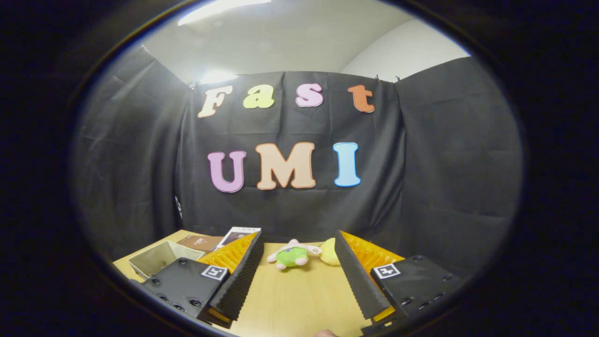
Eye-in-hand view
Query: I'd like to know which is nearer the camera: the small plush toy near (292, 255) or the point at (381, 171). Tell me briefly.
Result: The closer one is the small plush toy near (292, 255).
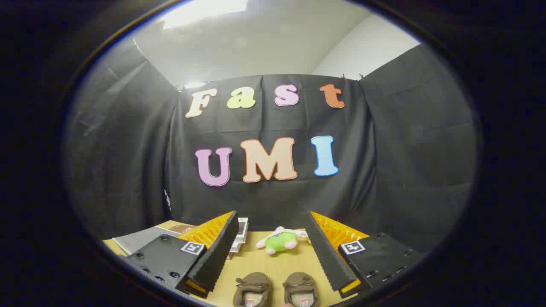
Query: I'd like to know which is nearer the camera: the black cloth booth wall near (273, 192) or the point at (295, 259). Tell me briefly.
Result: The closer one is the point at (295, 259).
